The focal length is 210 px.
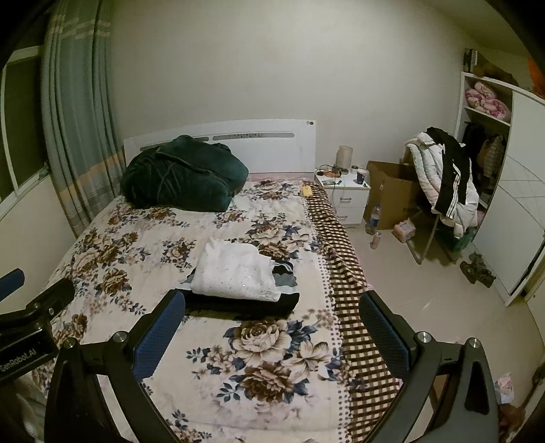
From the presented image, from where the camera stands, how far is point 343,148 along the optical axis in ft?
5.441

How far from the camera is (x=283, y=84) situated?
4.506ft

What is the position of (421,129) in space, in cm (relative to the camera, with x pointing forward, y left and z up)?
(156.5, -153.6, 105.4)

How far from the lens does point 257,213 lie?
1166 mm

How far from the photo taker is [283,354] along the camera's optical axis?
548 millimetres

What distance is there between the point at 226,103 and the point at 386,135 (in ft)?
4.777

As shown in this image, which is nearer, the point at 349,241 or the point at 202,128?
the point at 349,241

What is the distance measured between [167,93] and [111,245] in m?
1.285

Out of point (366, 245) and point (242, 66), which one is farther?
point (366, 245)

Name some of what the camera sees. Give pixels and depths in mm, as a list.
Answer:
- checkered blanket (344, 272): 789 mm
- nightstand (344, 190): 1570 mm

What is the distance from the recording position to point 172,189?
3.816ft

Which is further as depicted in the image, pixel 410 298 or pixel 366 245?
pixel 366 245

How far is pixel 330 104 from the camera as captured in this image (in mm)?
1471

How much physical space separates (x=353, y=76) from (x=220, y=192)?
4.780ft

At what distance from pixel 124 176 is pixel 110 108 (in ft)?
2.352

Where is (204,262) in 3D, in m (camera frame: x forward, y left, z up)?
(0.648, 0.210, -0.096)

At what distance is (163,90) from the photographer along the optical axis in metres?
1.300

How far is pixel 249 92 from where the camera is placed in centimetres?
140.1
